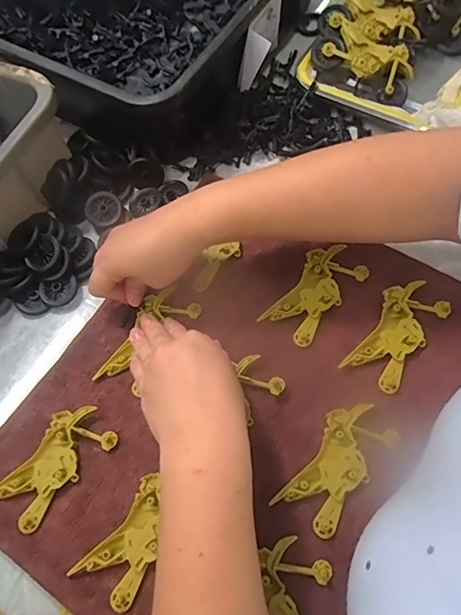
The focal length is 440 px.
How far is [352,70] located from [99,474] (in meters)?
0.495

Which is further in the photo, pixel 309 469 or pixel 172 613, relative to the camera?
pixel 309 469

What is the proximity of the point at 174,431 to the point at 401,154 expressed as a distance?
0.237 m

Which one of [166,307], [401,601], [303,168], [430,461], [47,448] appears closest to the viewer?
[401,601]

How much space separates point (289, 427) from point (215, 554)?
0.461 ft

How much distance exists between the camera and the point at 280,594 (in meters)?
0.304

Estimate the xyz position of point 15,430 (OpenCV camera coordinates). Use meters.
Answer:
(-0.185, 0.105, 0.374)

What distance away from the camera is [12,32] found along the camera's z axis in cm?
54.1

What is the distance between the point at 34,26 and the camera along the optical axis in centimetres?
54.9

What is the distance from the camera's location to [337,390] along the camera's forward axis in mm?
370

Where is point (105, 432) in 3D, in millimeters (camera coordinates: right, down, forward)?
(-104, 104, 363)

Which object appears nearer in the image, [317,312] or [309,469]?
[309,469]

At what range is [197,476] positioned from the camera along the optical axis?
9.94 inches

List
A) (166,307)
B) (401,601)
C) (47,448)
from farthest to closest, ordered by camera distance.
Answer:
1. (166,307)
2. (47,448)
3. (401,601)

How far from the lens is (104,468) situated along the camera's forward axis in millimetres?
357

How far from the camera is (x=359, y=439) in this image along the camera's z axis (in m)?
0.344

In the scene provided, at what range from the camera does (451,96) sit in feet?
1.585

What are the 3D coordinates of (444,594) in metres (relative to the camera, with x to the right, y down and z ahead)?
(0.105, 0.140, 0.212)

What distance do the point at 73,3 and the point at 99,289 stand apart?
16.71 inches

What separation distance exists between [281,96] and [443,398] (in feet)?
1.226

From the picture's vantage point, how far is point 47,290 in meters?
0.424

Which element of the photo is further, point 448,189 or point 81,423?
point 81,423

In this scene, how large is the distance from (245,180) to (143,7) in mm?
393
